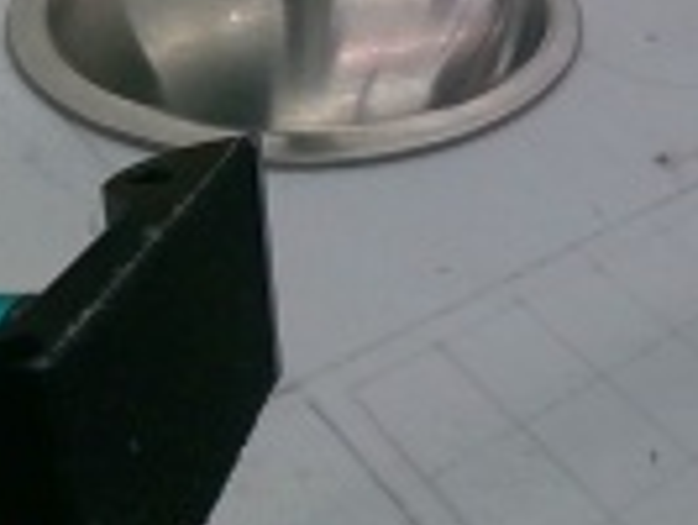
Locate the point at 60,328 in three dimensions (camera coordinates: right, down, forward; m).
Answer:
(-0.017, 0.004, 0.075)

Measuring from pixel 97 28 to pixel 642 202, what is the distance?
0.476ft

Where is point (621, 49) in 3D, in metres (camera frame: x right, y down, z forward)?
(0.074, -0.058, 0.300)

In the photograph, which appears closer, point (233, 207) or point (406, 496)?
point (233, 207)

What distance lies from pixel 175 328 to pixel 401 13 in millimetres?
227

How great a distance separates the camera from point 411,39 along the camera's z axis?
0.961ft

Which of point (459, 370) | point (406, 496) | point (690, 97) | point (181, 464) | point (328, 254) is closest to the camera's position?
point (181, 464)

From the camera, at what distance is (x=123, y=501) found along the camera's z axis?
8.1 centimetres

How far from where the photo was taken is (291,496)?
19.4 cm

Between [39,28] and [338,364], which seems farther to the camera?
[39,28]

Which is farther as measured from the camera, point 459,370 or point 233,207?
point 459,370

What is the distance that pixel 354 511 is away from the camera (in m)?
0.191

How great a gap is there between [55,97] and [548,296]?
0.410 ft

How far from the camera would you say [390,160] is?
0.263 meters

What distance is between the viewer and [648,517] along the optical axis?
0.187 metres

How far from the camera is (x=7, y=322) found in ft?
0.259

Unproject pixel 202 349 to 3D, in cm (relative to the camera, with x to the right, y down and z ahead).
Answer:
(-1.1, 0.6, 9.2)

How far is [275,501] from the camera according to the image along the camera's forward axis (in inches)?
7.61

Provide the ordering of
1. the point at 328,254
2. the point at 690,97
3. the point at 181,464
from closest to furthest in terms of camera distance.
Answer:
1. the point at 181,464
2. the point at 328,254
3. the point at 690,97

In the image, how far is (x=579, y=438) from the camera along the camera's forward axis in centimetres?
20.0

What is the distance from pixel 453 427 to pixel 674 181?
90 mm

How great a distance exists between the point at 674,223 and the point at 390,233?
0.204ft

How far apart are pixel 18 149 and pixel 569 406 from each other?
137 millimetres
